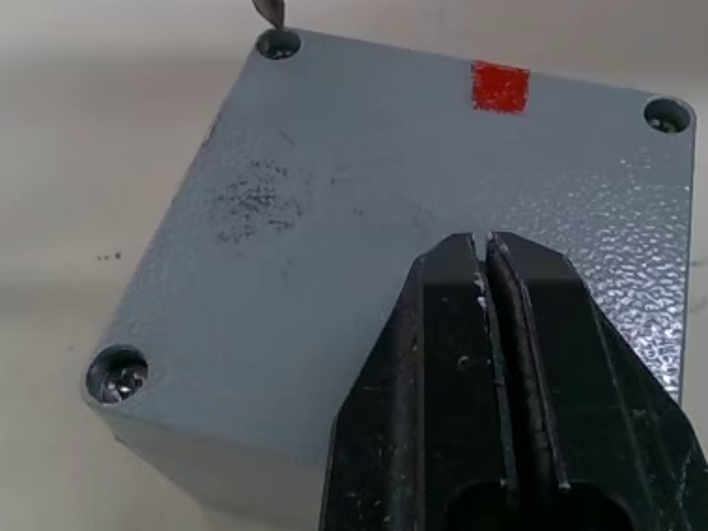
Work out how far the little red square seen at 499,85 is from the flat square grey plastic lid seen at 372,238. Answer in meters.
Approximately 0.036 m.
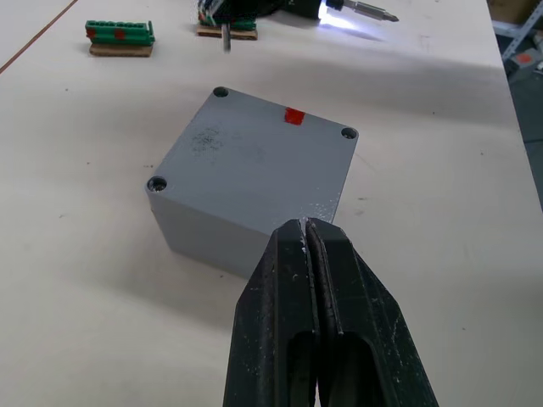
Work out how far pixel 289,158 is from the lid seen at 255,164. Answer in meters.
Approximately 0.015 m.
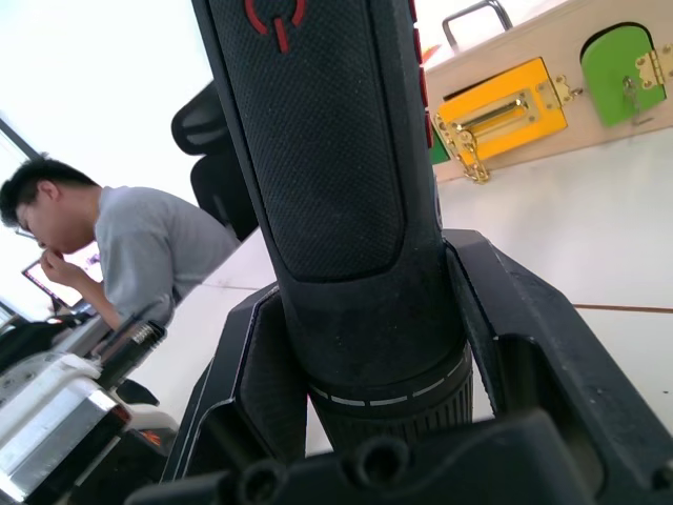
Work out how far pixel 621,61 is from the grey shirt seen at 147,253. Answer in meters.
Approximately 0.899 m.
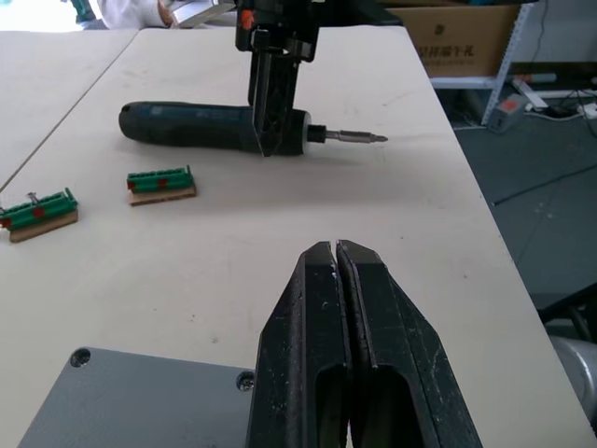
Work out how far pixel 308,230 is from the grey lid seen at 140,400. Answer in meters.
Approximately 0.155 m.
